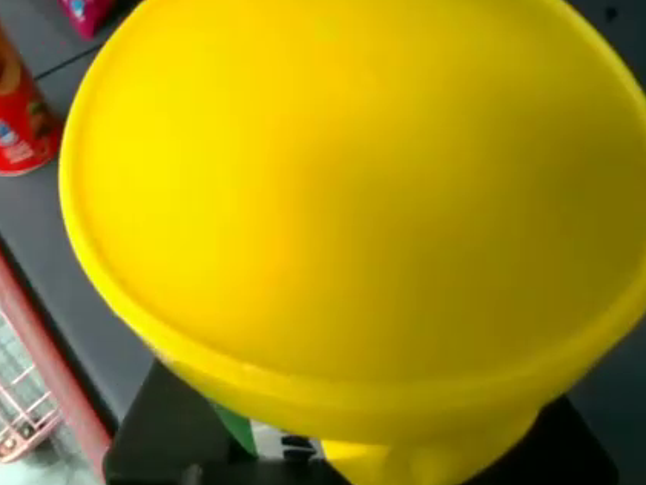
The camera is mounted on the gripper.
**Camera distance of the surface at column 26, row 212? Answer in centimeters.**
35.7 centimeters

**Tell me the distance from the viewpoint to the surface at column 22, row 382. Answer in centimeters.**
121.7 centimeters

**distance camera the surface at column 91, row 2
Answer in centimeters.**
46.2 centimeters

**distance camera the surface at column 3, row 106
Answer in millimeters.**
330 millimeters

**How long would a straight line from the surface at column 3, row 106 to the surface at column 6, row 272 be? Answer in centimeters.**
11.2 centimeters

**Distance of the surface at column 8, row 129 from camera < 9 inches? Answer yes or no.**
no

